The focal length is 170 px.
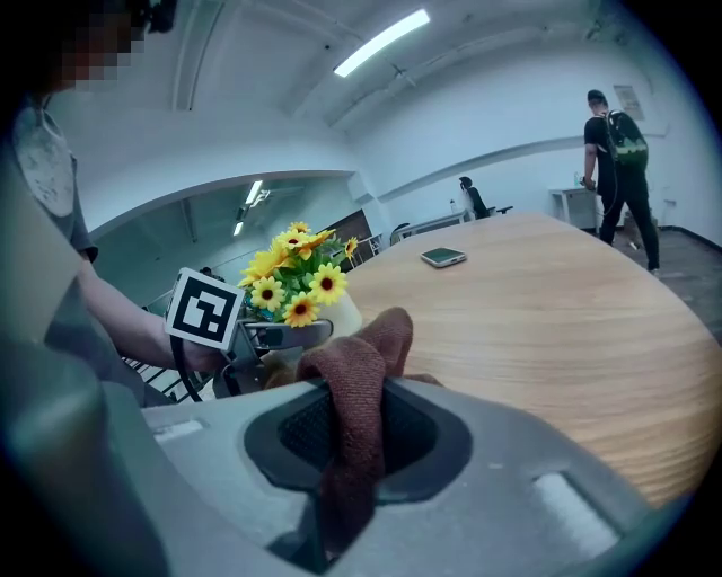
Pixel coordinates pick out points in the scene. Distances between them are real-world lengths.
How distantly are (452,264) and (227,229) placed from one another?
275.57 inches

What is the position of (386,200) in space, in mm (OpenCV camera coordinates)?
(460, -1822, 3226)

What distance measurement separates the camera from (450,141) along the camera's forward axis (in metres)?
1.994

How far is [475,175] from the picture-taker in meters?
2.132

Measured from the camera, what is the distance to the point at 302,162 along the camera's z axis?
2200 millimetres

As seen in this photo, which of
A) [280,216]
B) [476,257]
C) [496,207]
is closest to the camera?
[476,257]

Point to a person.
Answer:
[615, 148]

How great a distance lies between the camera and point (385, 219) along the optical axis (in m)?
3.389

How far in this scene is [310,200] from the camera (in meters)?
4.273

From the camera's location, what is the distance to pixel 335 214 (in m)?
4.083

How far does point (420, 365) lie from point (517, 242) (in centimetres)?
42.9

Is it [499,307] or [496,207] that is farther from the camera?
[496,207]

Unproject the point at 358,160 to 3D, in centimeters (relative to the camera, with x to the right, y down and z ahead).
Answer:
(-11.4, -260.9, 297.1)

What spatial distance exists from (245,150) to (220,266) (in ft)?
15.496

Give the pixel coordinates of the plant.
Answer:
(297, 282)

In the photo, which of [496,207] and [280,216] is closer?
[496,207]

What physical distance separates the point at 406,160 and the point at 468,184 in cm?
126.1

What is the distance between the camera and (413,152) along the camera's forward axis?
239.8cm

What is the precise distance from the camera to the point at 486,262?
1.036ft
